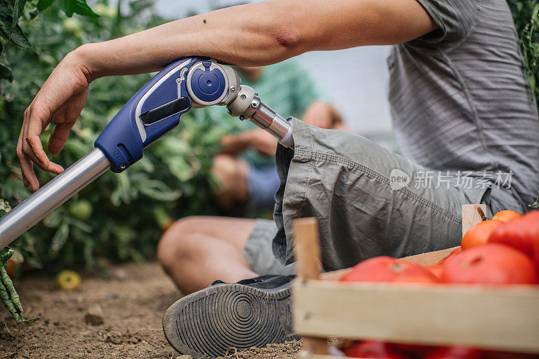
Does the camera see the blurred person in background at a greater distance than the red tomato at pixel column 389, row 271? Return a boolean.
true
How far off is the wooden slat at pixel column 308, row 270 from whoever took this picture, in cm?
61.2cm
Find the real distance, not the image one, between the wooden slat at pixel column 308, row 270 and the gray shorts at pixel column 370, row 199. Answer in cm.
32.3cm
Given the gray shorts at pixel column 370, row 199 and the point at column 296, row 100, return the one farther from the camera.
the point at column 296, row 100
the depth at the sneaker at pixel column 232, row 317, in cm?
85.0cm
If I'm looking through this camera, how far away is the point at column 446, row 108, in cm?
105.7cm
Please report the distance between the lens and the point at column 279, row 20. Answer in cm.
86.0cm
